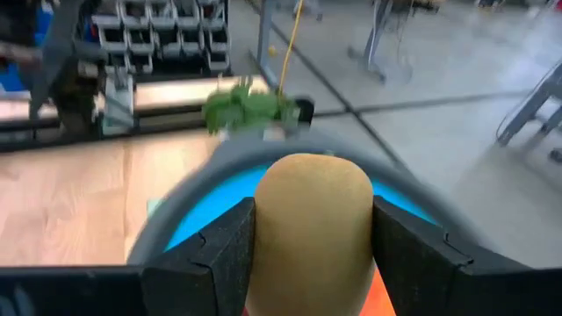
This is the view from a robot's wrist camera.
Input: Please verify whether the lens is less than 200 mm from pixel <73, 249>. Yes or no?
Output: no
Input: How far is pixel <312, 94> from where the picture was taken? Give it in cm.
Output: 237.3 cm
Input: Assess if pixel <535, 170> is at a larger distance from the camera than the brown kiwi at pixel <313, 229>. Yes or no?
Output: yes
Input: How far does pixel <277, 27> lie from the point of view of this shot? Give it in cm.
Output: 332.4 cm
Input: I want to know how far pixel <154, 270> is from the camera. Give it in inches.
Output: 1.5 in
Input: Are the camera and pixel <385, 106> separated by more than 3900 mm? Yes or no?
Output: no
